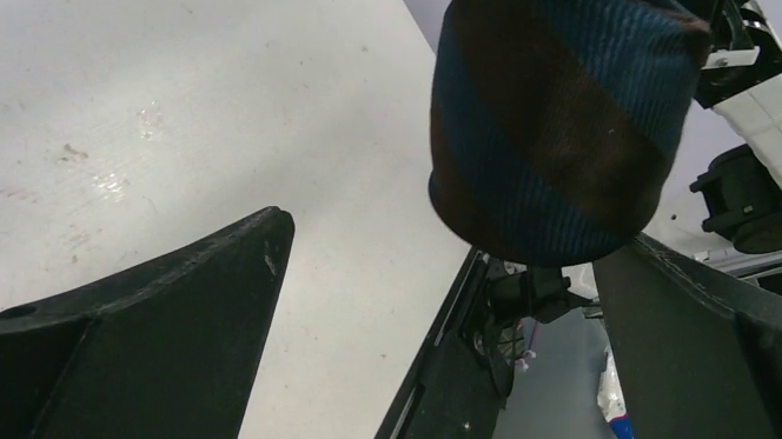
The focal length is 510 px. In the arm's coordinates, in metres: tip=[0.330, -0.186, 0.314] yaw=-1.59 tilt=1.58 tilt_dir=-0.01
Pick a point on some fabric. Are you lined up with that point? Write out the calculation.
Fabric: at (574, 51)
Going straight down, the gripper lands at: (19, 388)
Gap right in the picture ~ -0.039 m (as if seen from straight overhead; perspective puts the point's pixel right of the landing spot)
Gap up in the picture ~ -0.007 m (as if seen from straight overhead; perspective puts the point's pixel above the landing spot)
Picture right, in the arm's axes = (cos(yaw), sin(yaw)) = (cos(-1.59), sin(-1.59)) = (-0.019, -1.000)
Picture up, in the arm's axes = (-sin(yaw), cos(yaw)) = (1.000, -0.019)
Move = gap right * picture right + gap up * picture up = -0.039 * (-0.019, -1.000) + (-0.007) * (1.000, -0.019) = (-0.006, 0.039) m
Target = tip + move = (0.330, -0.186) + (-0.006, 0.039) = (0.324, -0.147) m
Length of the move = sqrt((-0.006)**2 + 0.039**2) = 0.039 m
Lined up (within 0.02 m)? 0.039 >= 0.02, so no
